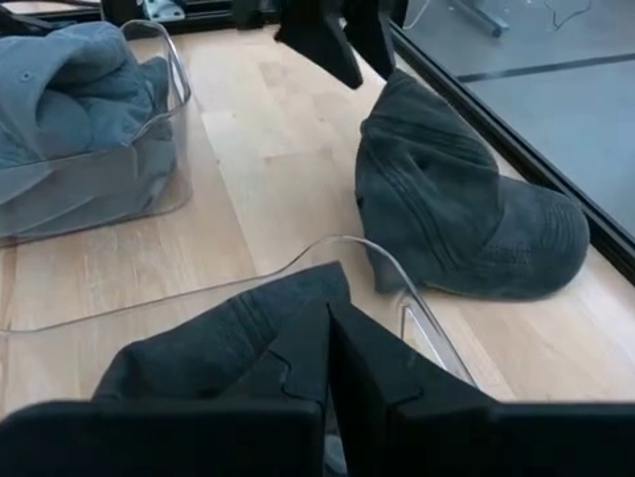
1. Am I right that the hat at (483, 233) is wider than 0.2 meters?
No.
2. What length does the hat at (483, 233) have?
Based on the photo, the length of the hat at (483, 233) is estimated at 0.200 meters.
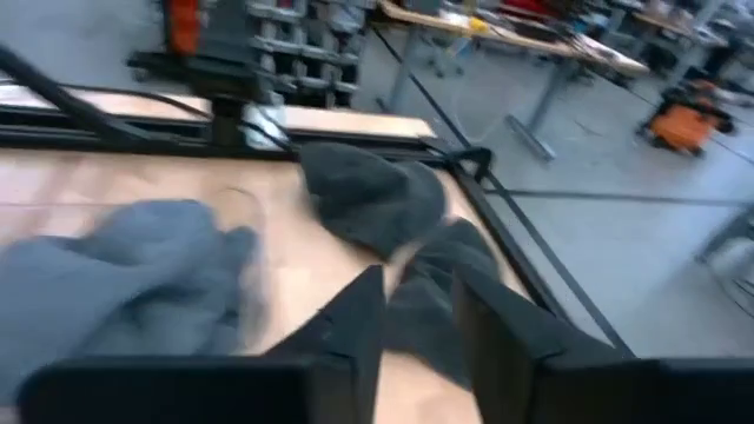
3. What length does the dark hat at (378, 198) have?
Based on the photo, the length of the dark hat at (378, 198) is estimated at 0.178 meters.
